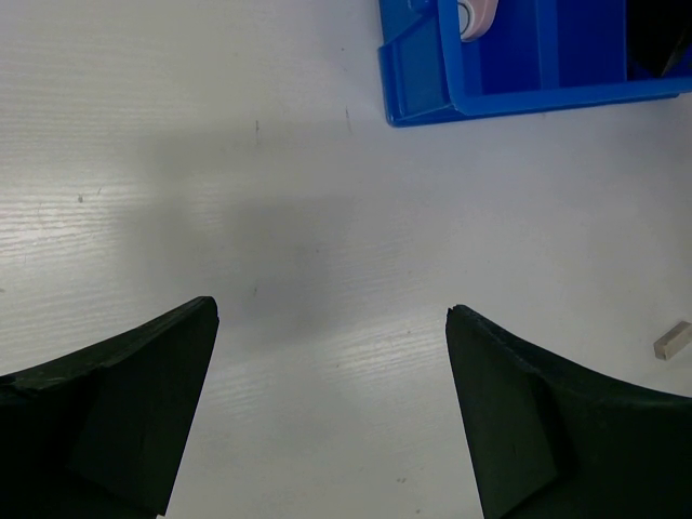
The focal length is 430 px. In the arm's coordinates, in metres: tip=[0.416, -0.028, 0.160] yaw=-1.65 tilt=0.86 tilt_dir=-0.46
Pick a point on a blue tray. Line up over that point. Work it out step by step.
Blue tray: at (551, 54)
Spot straight below the gripper: (251, 266)
Gap right in the image ≈ 0.233 m
Gap up in the image ≈ 0.163 m
Image right, in the arm's axes = (cos(yaw), sin(yaw)) = (cos(-1.65), sin(-1.65)) = (-0.079, -0.997)
Image up, in the arm's axes = (-sin(yaw), cos(yaw)) = (0.997, -0.079)
Move = gap right × image right + gap up × image up = 0.233 × (-0.079, -0.997) + 0.163 × (0.997, -0.079) = (0.144, -0.245) m
Target = tip + move = (0.416, -0.028) + (0.144, -0.245) = (0.560, -0.273) m
Distance to move = √(0.144² + (-0.245)²) = 0.284 m
Lined up before the move (within 0.02 m)? 0.284 ≥ 0.02, so no
